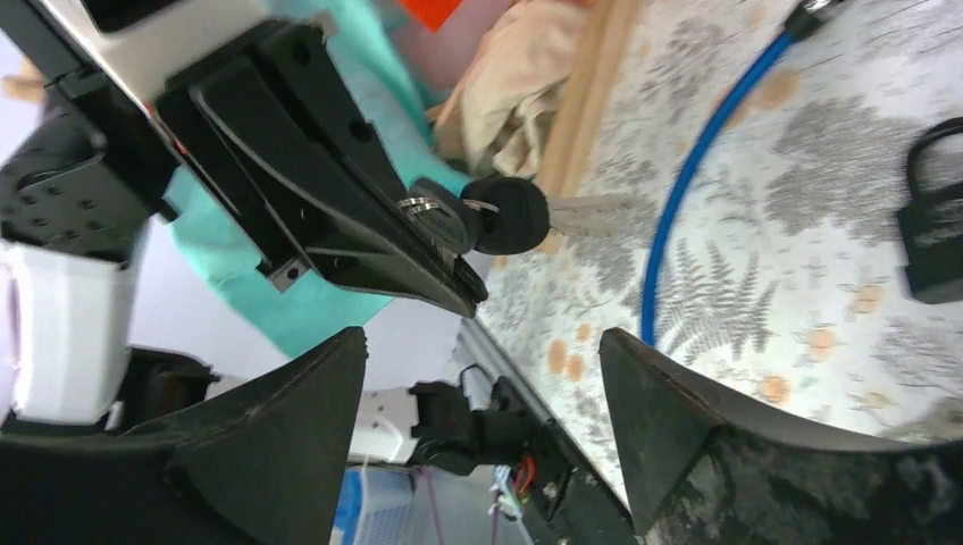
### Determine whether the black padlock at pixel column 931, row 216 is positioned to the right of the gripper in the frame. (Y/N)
Y.

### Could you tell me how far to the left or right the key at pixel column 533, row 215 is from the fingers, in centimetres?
1.6 centimetres right, roughly.

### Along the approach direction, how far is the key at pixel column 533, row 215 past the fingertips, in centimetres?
That'd be 3.9 centimetres.

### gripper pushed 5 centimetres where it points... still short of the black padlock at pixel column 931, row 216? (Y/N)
Y.

